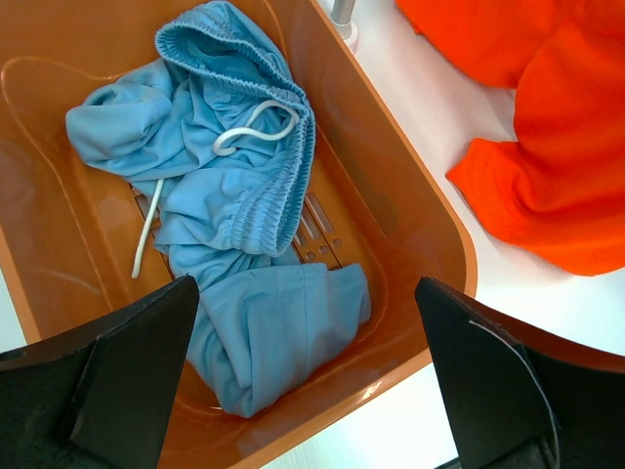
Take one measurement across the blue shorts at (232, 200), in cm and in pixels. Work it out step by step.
True span ≈ 32.6 cm
Endpoints: (156, 59), (321, 365)
Span in the image = sqrt((321 - 156)^2 + (365 - 59)^2) = 348 px
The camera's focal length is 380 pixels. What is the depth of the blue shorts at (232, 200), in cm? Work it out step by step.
Depth = focal length * true span / span in the image = 380 * 32.6 / 348 = 35.6 cm
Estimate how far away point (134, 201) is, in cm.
39.2
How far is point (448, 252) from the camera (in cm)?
27.2
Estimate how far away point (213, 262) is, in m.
0.344
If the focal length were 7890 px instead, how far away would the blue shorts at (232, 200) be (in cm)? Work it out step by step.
Depth = focal length * true span / span in the image = 7890 * 32.6 / 348 = 739.1 cm
